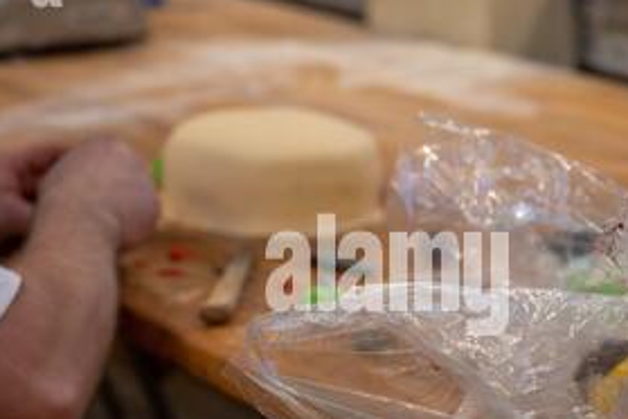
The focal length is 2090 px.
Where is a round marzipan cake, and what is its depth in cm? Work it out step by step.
Pixel: (271, 172)
Edges: (165, 172), (381, 172)
Apparent size = 381 - 165 = 216 px
Real size ≈ 22.0 cm
Depth = focal length · real size / apparent size = 2090 · 22.0 / 216 = 212.9 cm
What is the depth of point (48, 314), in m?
1.72
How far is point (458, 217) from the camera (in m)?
1.75
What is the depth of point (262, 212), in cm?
209.8
